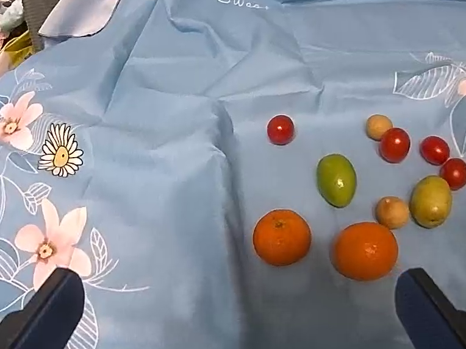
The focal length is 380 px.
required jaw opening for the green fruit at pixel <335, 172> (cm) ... 3.3
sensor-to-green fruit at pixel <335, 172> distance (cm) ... 29.9
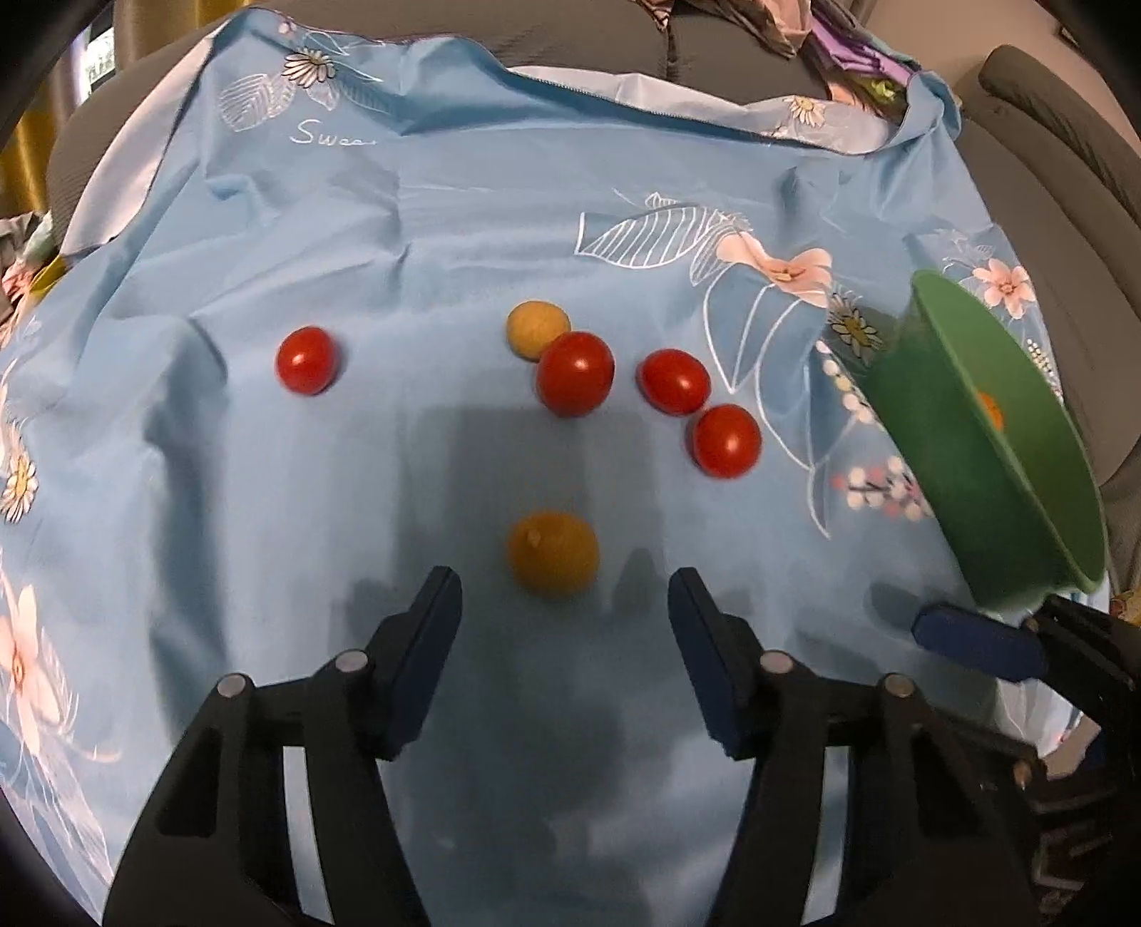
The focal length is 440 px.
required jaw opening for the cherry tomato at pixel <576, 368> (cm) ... 2.8
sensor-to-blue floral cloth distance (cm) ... 11.4
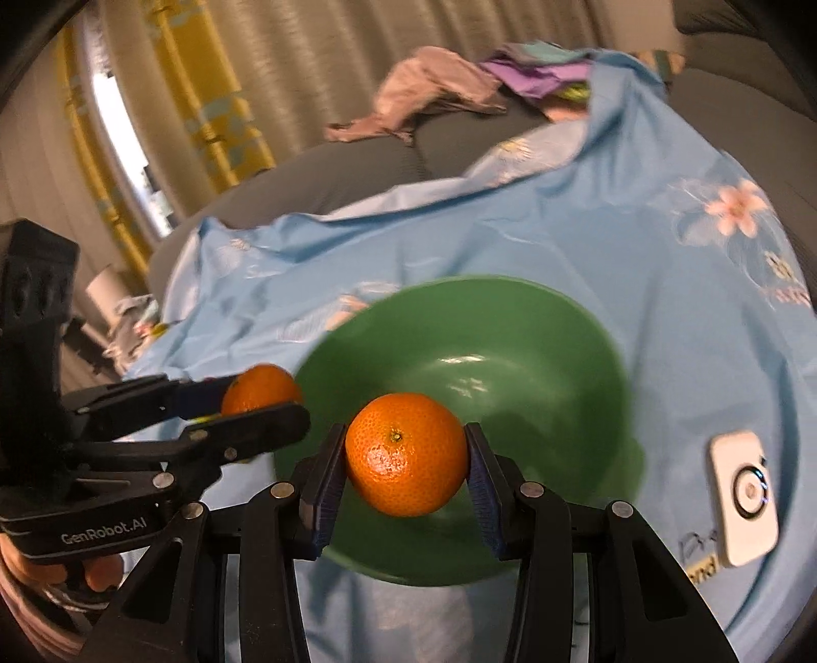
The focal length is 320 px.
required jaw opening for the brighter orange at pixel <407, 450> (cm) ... 4.0
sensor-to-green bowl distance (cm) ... 24.2
